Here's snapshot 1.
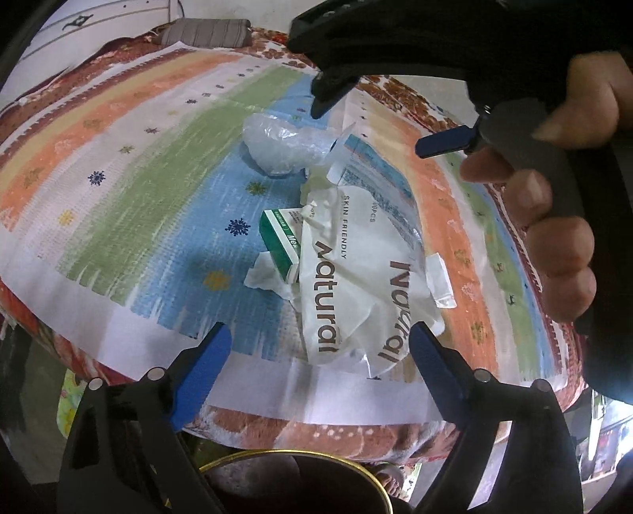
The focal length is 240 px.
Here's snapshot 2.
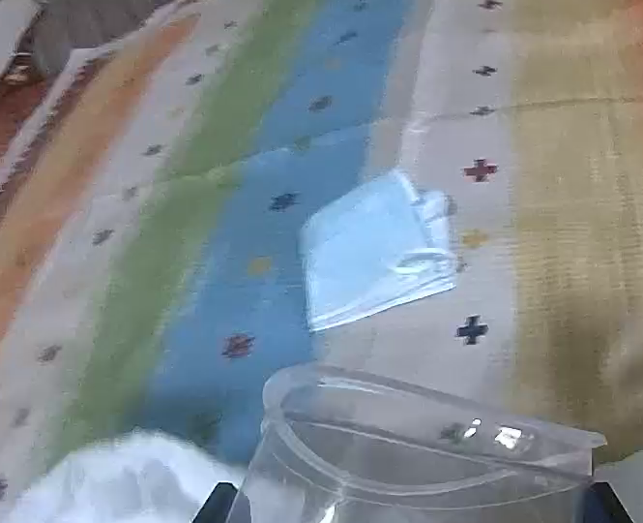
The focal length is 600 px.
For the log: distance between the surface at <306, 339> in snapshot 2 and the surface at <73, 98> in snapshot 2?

I get 27.7 inches.

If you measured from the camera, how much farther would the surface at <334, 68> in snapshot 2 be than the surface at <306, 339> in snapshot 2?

Looks like 7.6 inches.

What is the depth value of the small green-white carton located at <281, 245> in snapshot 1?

Estimated at 7.5 inches.

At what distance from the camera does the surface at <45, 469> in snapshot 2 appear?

The surface at <45, 469> in snapshot 2 sits about 14.3 inches away.

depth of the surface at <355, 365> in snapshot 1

Depth: 6.9 inches.

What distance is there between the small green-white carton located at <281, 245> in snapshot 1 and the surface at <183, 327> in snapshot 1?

They're about 3.9 inches apart.

